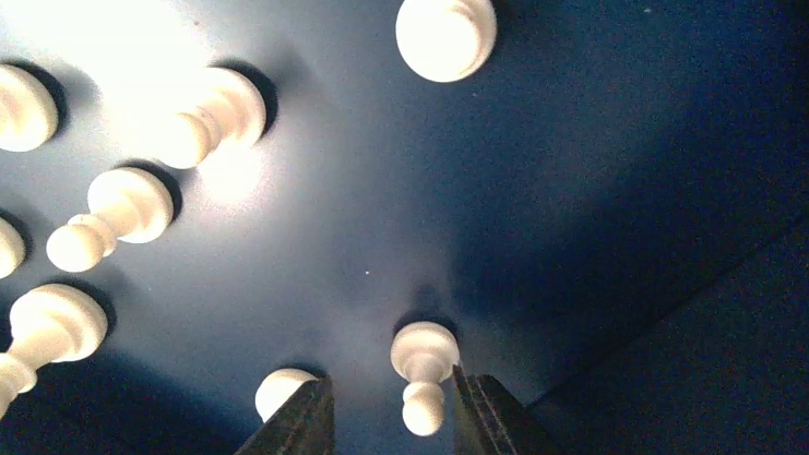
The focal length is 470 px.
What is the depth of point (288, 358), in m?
0.116
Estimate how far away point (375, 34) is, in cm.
8.0
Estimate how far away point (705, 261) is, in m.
0.096
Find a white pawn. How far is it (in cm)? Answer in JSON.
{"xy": [130, 200], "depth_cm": 8.9}
